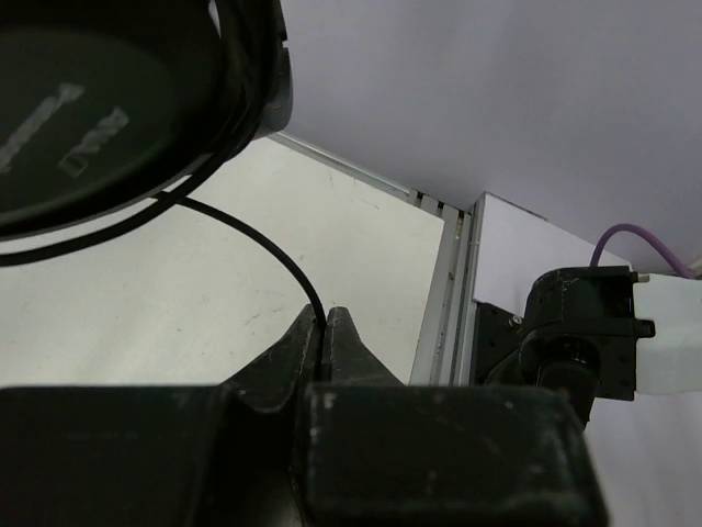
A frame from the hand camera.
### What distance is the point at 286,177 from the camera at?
478 mm

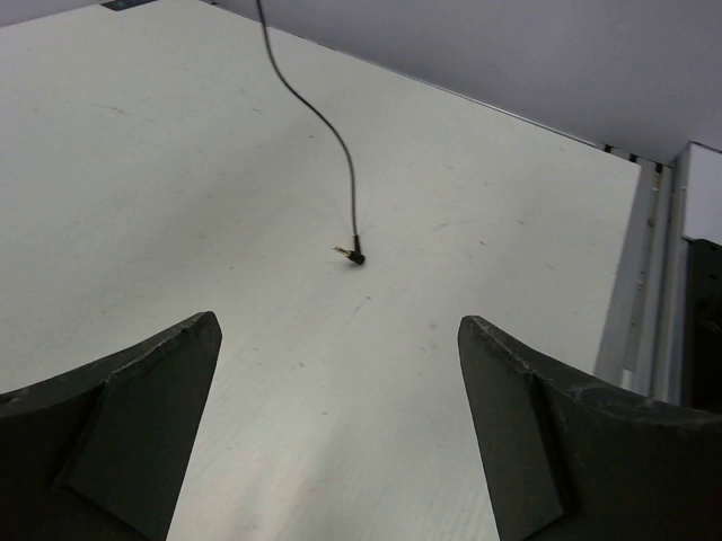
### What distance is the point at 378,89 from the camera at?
518 mm

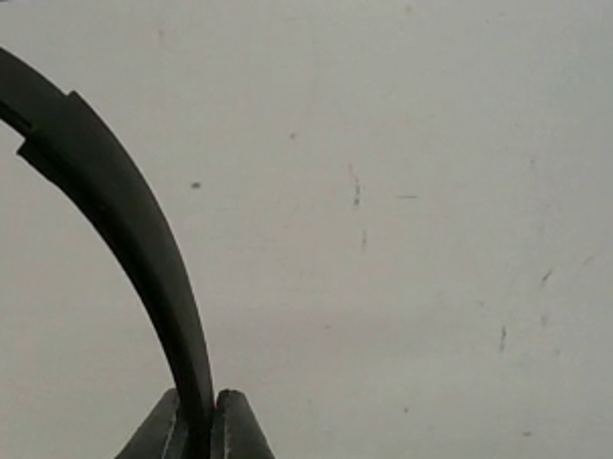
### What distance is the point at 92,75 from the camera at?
634 mm

